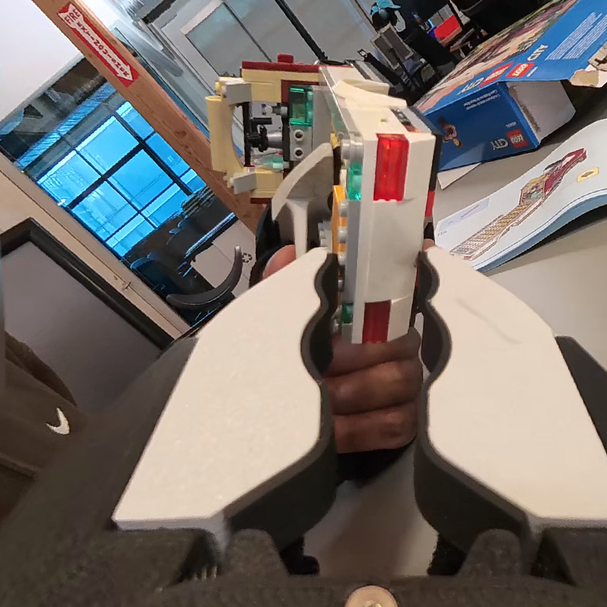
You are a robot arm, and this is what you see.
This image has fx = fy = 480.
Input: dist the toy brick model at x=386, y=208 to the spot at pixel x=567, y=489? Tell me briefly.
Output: About 8.3 cm apart.
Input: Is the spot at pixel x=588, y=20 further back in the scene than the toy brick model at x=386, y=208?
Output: yes
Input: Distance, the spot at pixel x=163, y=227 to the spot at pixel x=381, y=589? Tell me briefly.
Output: About 489.0 cm apart.
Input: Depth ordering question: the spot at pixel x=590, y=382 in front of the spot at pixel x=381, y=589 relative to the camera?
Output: no
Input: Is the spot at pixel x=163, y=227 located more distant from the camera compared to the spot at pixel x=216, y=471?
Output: yes
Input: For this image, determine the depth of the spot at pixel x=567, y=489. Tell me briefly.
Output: 6.2 cm.
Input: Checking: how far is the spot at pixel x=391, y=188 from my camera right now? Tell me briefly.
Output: About 12.4 cm.
